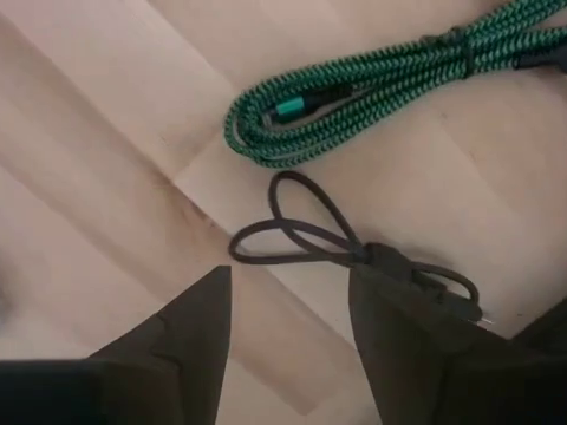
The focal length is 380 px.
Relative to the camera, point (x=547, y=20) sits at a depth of 14.9 cm.
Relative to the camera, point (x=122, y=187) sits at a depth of 15.8 cm.
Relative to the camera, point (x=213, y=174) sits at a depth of 15.9 cm.
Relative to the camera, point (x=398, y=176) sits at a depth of 16.3 cm.
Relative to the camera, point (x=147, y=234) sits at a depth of 16.5 cm.
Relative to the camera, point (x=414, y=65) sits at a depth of 14.1 cm.
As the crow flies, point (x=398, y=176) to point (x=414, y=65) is 4.4 cm.
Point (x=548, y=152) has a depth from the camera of 16.3 cm.
